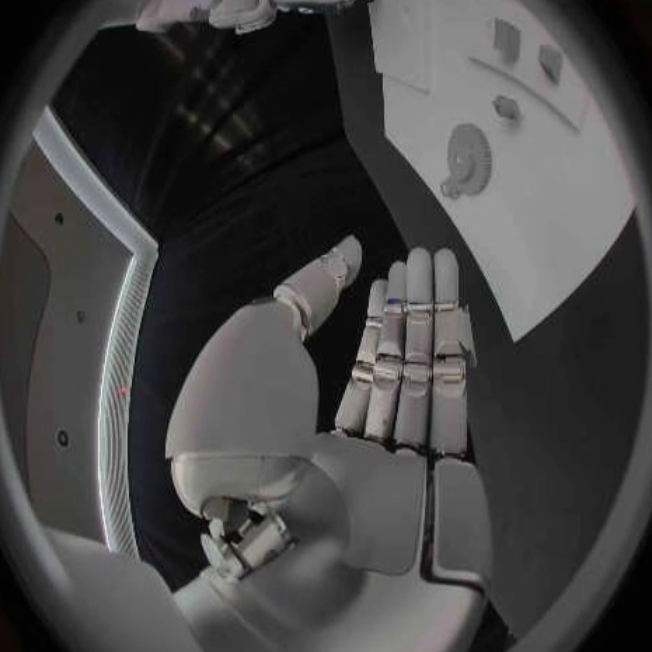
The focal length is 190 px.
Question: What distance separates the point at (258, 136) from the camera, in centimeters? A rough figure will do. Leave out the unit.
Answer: 93

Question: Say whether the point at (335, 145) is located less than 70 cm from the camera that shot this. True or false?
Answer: False.

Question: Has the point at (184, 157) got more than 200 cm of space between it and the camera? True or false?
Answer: False.

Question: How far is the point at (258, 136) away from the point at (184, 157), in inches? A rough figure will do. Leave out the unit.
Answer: 20

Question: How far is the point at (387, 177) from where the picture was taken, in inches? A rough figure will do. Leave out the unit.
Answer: 16

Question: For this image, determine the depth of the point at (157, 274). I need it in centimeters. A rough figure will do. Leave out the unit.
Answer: 111

